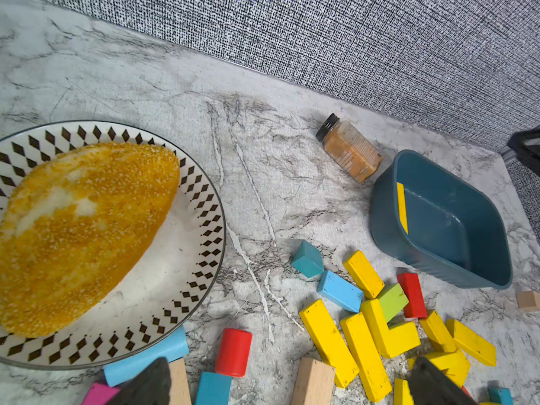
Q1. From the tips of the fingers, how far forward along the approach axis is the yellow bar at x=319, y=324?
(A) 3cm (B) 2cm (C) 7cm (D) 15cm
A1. D

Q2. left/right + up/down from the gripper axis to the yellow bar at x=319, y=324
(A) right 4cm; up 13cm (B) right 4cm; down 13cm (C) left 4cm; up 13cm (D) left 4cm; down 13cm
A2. B

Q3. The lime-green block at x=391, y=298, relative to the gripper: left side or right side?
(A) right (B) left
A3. A

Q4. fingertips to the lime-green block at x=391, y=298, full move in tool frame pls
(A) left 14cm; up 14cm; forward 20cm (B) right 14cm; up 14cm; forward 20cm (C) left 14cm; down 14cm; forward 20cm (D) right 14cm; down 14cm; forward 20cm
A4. D

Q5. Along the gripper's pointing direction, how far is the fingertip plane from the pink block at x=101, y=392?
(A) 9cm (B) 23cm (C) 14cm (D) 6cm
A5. D

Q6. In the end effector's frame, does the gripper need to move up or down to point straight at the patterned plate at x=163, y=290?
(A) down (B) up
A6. A

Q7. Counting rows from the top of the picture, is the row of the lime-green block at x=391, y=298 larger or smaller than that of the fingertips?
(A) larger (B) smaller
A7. B

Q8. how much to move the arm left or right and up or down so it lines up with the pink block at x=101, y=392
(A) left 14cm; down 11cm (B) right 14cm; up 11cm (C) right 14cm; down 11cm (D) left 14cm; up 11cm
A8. A

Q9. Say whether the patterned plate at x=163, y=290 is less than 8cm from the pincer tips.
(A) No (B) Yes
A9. A

